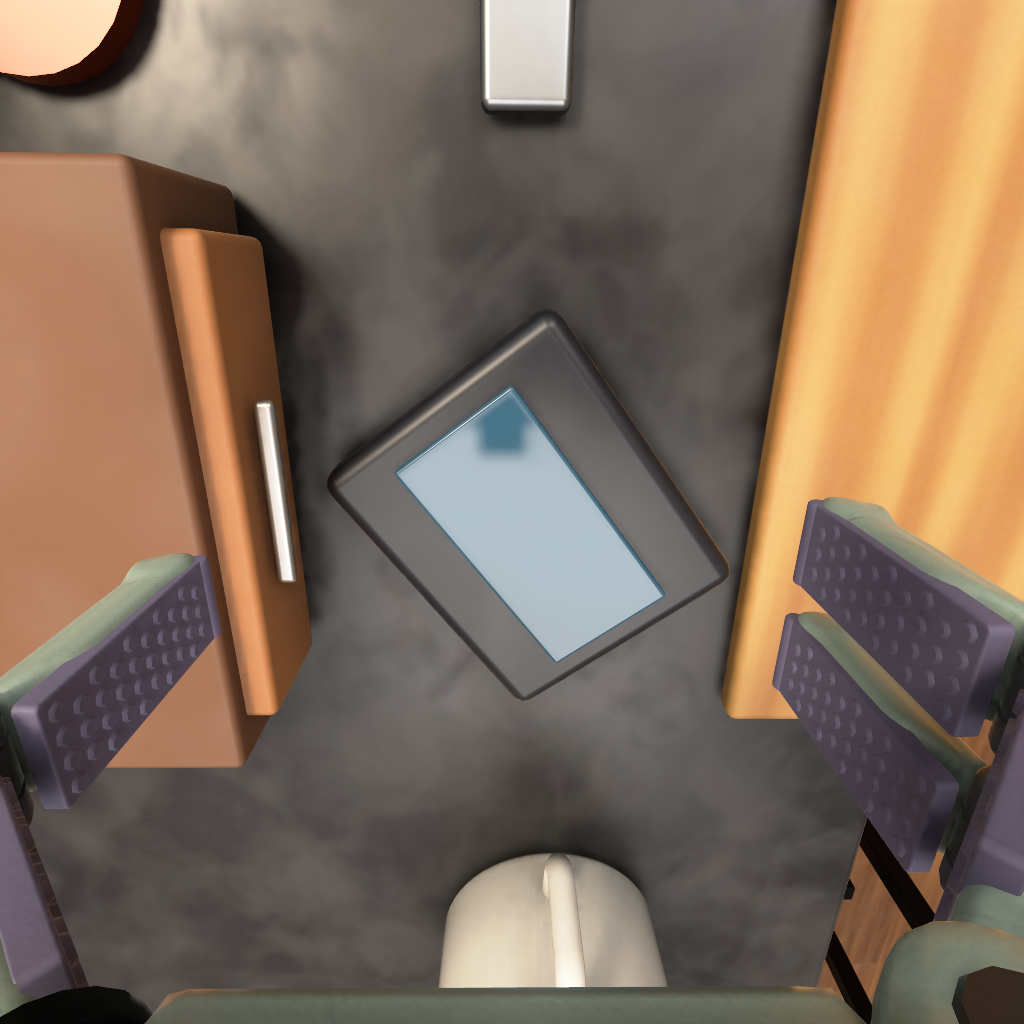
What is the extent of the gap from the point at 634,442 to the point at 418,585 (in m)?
0.093

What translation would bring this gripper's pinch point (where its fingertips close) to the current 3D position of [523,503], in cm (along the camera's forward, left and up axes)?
(8.0, -0.6, 2.0)

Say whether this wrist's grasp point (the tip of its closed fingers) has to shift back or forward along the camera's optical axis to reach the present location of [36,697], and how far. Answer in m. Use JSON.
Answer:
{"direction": "back", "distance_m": 0.047}

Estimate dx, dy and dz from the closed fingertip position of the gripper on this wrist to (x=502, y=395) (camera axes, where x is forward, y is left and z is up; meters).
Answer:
(0.067, 0.001, 0.055)

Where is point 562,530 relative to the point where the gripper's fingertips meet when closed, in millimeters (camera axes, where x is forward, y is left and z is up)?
(84, -19, 11)

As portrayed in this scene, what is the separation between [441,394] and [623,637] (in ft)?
0.372

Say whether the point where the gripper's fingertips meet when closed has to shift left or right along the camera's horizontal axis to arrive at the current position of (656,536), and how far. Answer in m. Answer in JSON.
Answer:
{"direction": "right", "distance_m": 0.053}

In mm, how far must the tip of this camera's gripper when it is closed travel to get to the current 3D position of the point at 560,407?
90

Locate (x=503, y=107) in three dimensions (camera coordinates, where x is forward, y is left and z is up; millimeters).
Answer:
(179, 2, 119)

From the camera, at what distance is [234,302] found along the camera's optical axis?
0.171 metres

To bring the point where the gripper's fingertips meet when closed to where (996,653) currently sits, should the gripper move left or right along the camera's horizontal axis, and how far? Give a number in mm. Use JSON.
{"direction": "right", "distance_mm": 64}

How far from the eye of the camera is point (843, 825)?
298 mm

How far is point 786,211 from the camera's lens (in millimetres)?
198

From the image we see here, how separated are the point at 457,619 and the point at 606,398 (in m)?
0.097

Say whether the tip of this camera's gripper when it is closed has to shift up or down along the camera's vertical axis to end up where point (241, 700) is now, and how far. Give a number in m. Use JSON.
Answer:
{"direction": "down", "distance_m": 0.044}

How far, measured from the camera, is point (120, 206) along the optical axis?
0.464ft

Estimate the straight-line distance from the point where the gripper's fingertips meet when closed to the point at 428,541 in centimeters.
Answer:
9.3

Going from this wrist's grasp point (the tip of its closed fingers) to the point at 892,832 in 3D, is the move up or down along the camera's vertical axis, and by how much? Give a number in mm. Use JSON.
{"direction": "down", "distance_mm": 33}

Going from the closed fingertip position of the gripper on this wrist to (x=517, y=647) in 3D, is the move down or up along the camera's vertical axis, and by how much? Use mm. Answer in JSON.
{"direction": "down", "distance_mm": 35}

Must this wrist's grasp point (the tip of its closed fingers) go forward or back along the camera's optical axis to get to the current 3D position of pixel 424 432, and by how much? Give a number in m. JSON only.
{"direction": "forward", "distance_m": 0.073}
